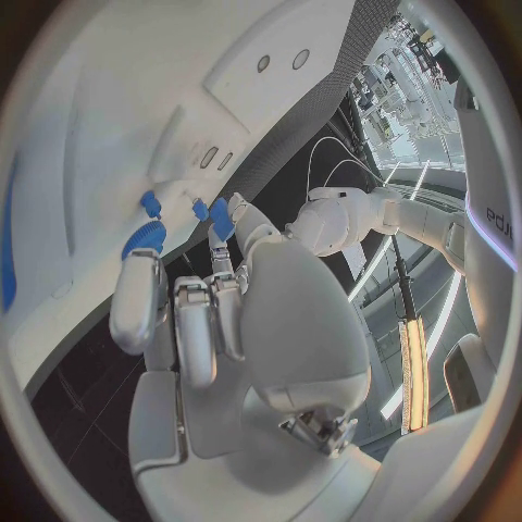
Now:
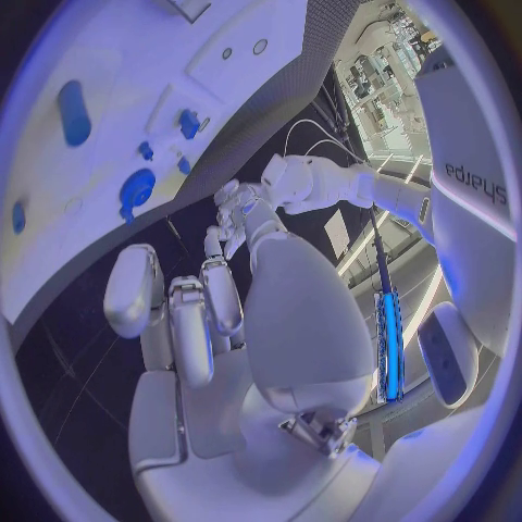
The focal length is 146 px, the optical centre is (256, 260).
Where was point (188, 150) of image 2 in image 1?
[204, 193]
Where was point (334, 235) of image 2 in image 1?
[351, 257]
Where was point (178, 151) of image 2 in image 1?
[193, 197]
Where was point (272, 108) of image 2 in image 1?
[293, 134]
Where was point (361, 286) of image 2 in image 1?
[376, 303]
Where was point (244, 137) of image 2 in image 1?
[263, 167]
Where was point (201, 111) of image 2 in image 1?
[223, 144]
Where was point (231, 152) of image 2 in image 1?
[248, 185]
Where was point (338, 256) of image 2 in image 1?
[356, 277]
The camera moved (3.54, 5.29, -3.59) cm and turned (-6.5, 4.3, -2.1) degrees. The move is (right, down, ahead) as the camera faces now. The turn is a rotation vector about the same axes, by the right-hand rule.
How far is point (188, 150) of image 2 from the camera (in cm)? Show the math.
Same point in image 1: (204, 193)
Lens distortion: too large to triangulate
Depth ≈ 22.1 cm
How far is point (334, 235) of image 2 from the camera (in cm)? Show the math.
Same point in image 1: (351, 257)
Lens distortion: too large to triangulate
Depth ≈ 113.8 cm
